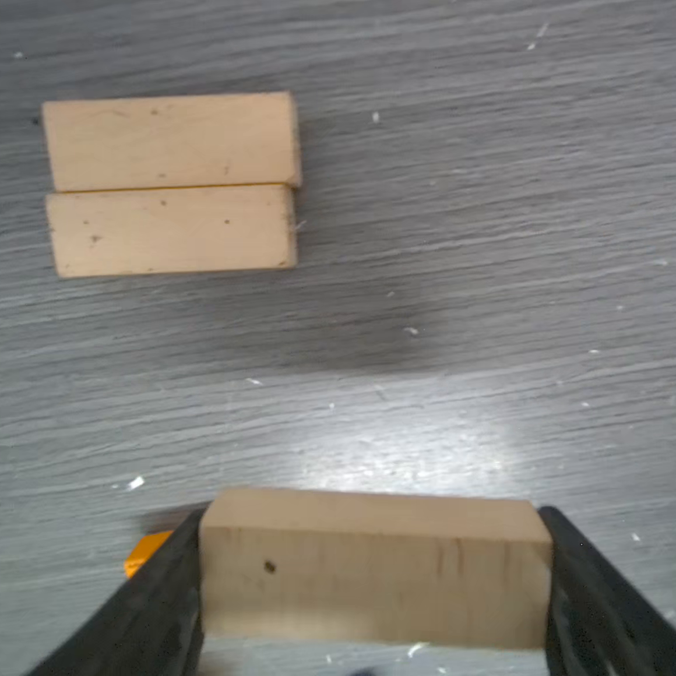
Give me the longest visible dimension of the plain tan wooden block at (321, 565).
a. 3.1 centimetres b. 6.7 centimetres

b

longest dimension the tan wood block at (186, 140)
a. 13.9 centimetres b. 7.6 centimetres c. 25.3 centimetres

b

I'm wondering how far the tan wood block at (186, 140) is from the plain tan wooden block at (321, 565).
a. 35.0 centimetres b. 61.5 centimetres c. 20.0 centimetres d. 11.4 centimetres

d

